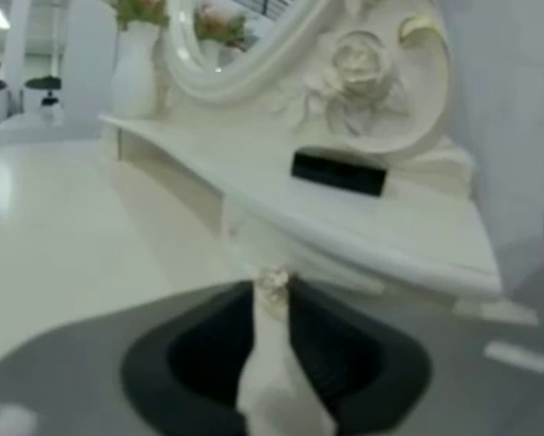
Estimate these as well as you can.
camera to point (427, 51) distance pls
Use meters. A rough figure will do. 0.13 meters.
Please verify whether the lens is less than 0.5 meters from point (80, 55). Nope.
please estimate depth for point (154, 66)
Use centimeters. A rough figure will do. 38 centimeters.
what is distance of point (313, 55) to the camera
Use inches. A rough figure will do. 8 inches.
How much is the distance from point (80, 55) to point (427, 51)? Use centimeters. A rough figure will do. 130 centimeters.
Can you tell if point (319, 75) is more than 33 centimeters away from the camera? Nope.
